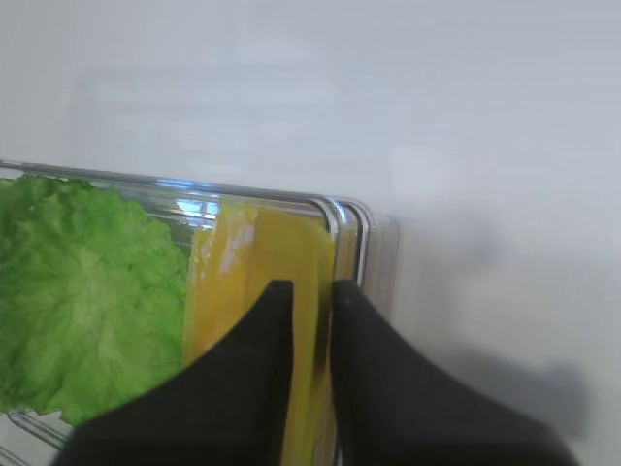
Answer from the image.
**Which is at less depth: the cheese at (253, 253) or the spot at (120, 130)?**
the cheese at (253, 253)

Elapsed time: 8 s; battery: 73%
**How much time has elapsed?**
The elapsed time is 8 seconds.

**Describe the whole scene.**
A shiny metal tray sits on a plain white surface, holding a leafy green piece that looks like lettuce and a yellow slice that looks like cheese. Blurry dark gripper fingers reach in from the bottom edge, close to the yellow slice.

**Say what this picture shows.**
It shows a close view of dark gripper fingers by a metal tray holding a green leaf and a yellow slice on a white surface.

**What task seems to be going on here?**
The gripper seems to be handling food at a metal tray, perhaps picking up or placing the yellow slice.

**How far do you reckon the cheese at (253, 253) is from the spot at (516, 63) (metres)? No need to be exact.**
~0.12m

